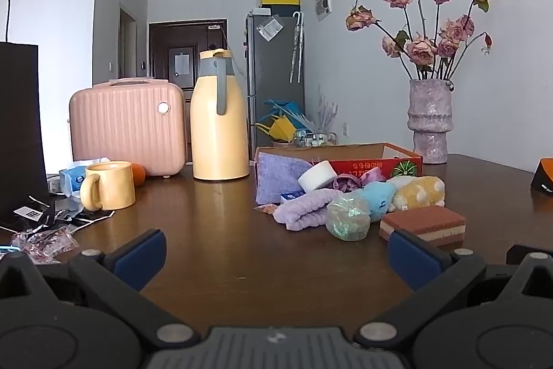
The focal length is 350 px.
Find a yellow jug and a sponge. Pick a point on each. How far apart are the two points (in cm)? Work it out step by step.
Yellow jug: pixel (218, 123), depth ≈ 79.8 cm
Sponge: pixel (423, 223), depth ≈ 40.4 cm
Gap in the image plane ≈ 35.4 cm
Depth gap = 79.8 - 40.4 = 39.4 cm
Distance = √(gap in the image plane² + depth gap²) = √(35.4² + 39.4²) = 53.0 cm
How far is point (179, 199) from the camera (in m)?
0.661
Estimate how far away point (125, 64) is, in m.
4.140
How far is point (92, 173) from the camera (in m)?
0.566
